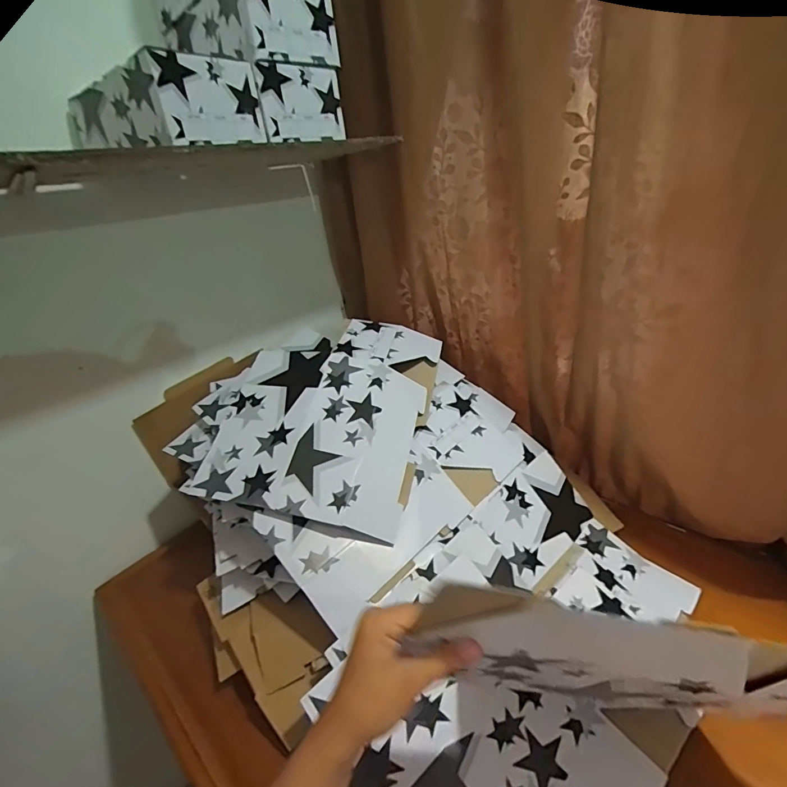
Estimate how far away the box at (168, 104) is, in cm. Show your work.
Endpoints: (67, 105), (258, 98)
True size ≈ 26.9 cm
Size in the image = √((258 - 67)² + (105 - 98)²) = 191 px
Focal length ≈ 440 px
Depth = focal length × true size / size in the image = 440 × 26.9 / 191 = 62.0 cm
